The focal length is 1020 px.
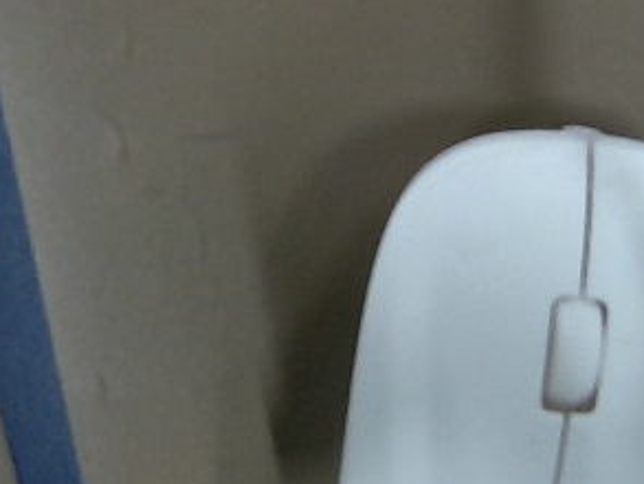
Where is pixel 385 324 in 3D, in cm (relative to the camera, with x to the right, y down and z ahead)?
(0.9, 1.1, 13.8)

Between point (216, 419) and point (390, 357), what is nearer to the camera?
point (390, 357)

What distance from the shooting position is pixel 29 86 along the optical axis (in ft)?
0.471

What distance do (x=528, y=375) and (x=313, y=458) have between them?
0.144 feet

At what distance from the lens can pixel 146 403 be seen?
0.163 metres

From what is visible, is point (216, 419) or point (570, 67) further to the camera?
point (216, 419)

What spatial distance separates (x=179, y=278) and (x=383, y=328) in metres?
0.034

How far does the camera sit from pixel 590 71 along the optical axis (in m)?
0.139

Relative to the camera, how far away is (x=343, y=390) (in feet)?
0.526

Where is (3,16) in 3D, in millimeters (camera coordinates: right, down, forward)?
(-43, -30, 140)

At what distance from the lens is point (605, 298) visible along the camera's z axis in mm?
136

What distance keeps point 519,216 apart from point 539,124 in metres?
0.016

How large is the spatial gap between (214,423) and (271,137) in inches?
1.88

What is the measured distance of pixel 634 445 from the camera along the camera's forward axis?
14.0cm

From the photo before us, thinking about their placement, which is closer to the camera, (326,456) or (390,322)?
(390,322)

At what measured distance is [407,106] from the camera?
5.62 inches

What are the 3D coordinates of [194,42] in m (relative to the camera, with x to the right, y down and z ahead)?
(-0.017, -0.027, 0.140)

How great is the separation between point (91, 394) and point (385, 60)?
0.069 meters

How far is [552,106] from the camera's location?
14.2 cm

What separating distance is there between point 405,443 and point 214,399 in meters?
0.035

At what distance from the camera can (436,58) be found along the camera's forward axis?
0.140 meters
